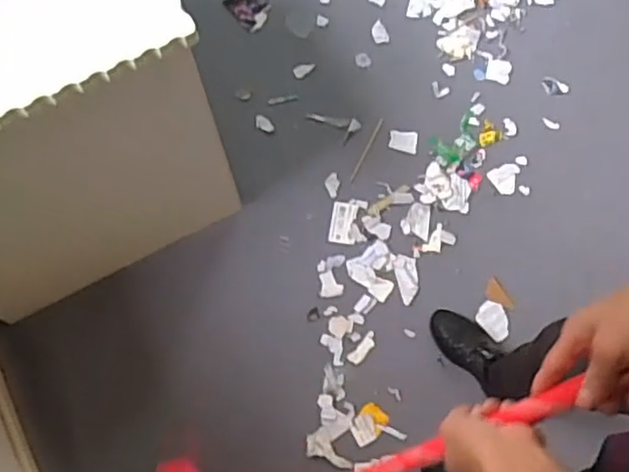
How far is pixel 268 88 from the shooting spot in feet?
5.368

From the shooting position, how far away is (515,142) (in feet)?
5.172

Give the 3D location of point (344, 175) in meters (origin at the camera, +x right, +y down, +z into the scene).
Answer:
(0.074, -0.144, 1.548)

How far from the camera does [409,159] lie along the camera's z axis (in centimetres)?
156.4

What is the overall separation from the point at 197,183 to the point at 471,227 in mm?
623

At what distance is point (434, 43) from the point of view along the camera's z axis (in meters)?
1.700

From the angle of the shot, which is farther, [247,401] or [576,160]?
[576,160]

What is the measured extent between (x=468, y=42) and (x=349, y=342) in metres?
0.858

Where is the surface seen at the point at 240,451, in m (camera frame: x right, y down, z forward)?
(-0.148, 0.436, 1.297)

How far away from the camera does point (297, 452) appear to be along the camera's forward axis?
4.274 ft

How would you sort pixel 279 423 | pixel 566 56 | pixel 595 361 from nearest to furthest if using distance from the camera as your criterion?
1. pixel 595 361
2. pixel 279 423
3. pixel 566 56

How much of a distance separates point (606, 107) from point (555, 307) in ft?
1.827

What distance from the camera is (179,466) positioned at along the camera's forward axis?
4.085 ft

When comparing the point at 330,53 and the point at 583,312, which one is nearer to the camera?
the point at 583,312

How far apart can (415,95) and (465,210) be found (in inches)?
13.23

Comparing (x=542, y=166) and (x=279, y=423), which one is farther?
(x=542, y=166)

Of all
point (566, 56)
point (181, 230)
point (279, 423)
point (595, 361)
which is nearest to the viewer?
point (595, 361)

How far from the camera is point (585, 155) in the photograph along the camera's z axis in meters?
1.572

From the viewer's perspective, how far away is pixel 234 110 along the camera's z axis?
1595 mm

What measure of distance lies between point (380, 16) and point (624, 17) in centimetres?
65.9

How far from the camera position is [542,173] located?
1540 mm

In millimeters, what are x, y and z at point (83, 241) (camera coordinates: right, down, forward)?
(-466, 14, 1358)

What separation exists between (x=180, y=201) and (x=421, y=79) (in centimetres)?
68.6
